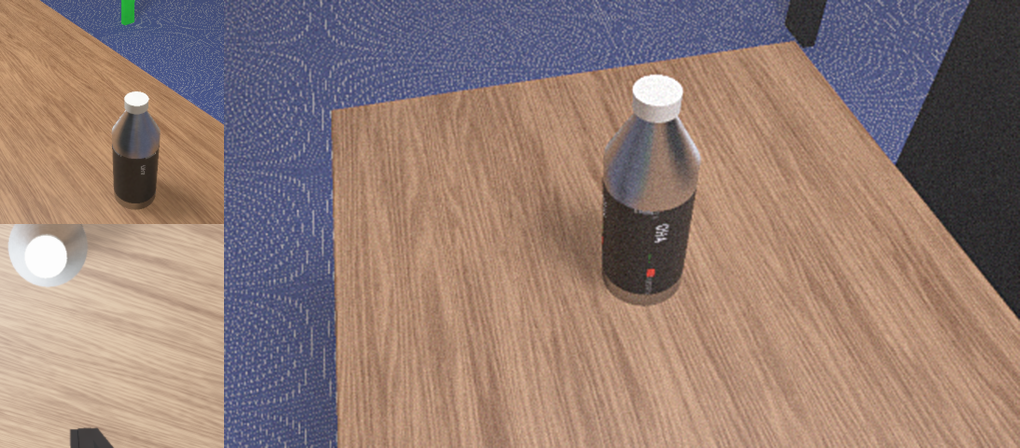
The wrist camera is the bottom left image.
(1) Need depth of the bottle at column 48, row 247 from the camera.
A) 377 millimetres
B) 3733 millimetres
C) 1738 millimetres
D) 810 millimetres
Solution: A
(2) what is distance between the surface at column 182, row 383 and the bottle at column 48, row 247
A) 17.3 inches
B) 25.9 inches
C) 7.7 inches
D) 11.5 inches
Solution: D
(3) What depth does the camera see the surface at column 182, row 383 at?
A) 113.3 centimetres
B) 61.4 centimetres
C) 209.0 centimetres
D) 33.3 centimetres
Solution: B
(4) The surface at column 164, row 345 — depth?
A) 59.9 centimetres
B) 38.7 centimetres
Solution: A
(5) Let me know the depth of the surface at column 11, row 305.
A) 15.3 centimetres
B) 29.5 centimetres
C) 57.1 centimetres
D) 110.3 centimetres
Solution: C
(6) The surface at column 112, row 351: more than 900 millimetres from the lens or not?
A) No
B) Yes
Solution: A
